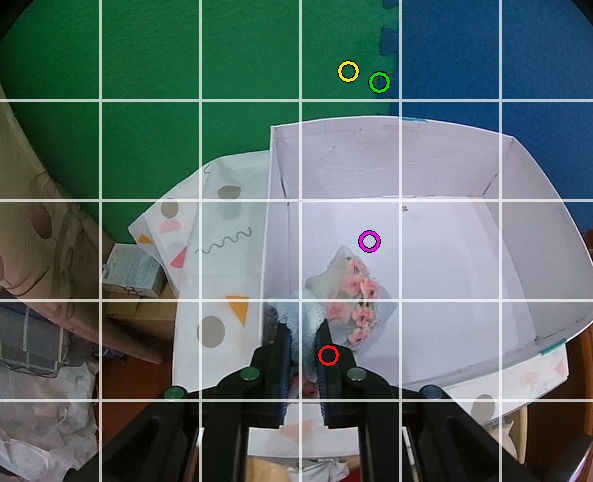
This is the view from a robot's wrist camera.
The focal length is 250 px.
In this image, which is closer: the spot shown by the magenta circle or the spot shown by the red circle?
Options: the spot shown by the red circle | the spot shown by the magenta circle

the spot shown by the red circle

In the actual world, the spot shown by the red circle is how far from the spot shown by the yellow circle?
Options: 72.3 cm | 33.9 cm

33.9 cm

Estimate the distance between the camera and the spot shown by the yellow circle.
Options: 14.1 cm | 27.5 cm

27.5 cm

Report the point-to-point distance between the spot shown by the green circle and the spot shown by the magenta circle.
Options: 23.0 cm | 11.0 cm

23.0 cm

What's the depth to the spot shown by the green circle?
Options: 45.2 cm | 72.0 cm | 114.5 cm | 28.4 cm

28.4 cm

